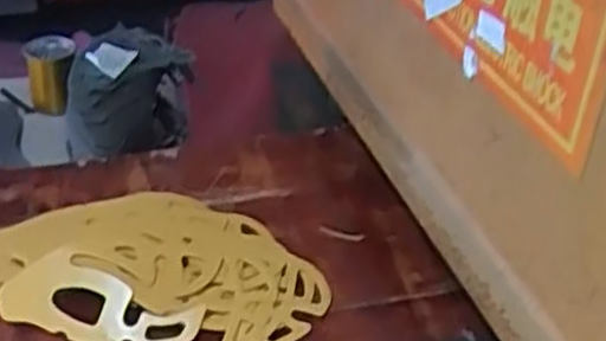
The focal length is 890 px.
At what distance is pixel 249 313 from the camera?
0.720 meters

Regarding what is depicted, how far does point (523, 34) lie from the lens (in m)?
0.599

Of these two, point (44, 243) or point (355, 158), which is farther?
point (355, 158)

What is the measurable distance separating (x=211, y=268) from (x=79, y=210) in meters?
0.150

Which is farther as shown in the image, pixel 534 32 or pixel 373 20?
pixel 373 20

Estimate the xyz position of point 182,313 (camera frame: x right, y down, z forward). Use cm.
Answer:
(-9.7, 11.5, 71.2)

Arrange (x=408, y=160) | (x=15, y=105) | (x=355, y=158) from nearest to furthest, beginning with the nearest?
(x=408, y=160)
(x=355, y=158)
(x=15, y=105)

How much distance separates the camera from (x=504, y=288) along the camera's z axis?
0.644 metres

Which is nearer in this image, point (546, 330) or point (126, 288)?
point (546, 330)

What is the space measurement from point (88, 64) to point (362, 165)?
0.355 m

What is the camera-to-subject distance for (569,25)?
54.7 cm

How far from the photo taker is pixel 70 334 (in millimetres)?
701

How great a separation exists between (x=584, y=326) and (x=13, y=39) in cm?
226.4

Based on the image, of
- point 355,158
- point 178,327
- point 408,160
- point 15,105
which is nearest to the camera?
point 178,327

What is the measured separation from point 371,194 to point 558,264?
27.7 centimetres

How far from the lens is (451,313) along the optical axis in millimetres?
736

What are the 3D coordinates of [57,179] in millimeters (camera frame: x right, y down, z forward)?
(-253, 9, 903)

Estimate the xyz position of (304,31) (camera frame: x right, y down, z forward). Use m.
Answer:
(0.001, -0.158, 1.028)

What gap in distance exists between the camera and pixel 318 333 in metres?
0.719

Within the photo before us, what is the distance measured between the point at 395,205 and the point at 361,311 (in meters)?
0.131

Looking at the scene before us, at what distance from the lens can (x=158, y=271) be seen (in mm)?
745

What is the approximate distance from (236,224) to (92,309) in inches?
6.63

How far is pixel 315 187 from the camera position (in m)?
0.872
